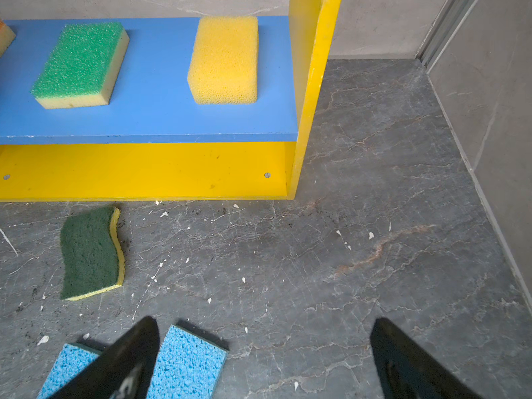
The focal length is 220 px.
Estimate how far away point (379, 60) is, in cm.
50.1
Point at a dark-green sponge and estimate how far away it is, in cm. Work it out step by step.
Location: (91, 250)
Endpoints: (92, 210), (92, 294)
Size in the image = 294 - 210 = 84 px
Actual size ≈ 11.0 cm
Distance from the camera = focal length × actual size / size in the image = 220 × 11.0 / 84 = 28.8 cm
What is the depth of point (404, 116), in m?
0.43
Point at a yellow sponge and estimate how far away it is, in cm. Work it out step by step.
Location: (223, 70)
Endpoints: (191, 60), (257, 60)
Size in the image = 257 - 191 = 66 px
Actual size ≈ 7.1 cm
Distance from the camera = focal length × actual size / size in the image = 220 × 7.1 / 66 = 23.7 cm
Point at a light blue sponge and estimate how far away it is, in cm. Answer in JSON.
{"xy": [76, 358], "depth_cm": 25.8}
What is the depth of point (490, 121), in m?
0.39
